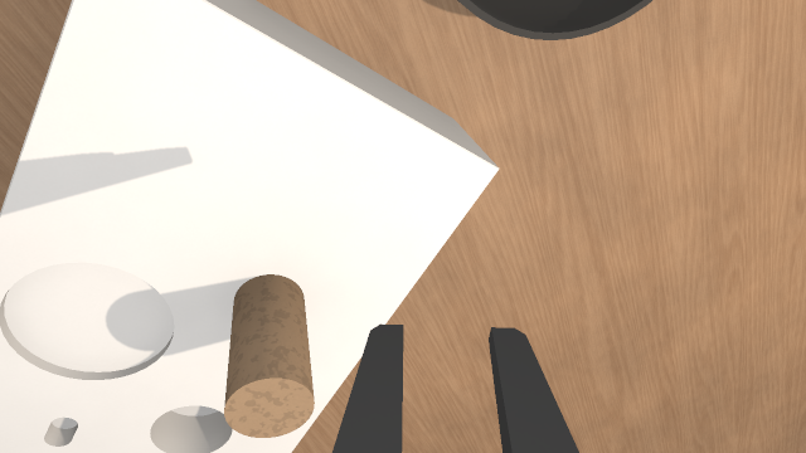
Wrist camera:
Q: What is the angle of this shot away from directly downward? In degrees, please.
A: 34
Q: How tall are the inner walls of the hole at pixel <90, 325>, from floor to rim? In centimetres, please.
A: 0.4
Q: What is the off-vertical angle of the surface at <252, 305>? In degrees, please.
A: 0
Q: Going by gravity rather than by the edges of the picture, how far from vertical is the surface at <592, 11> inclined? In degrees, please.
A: 17
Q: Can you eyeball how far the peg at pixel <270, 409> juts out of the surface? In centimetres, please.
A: 5.0
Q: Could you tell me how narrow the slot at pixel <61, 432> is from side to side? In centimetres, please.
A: 1.0
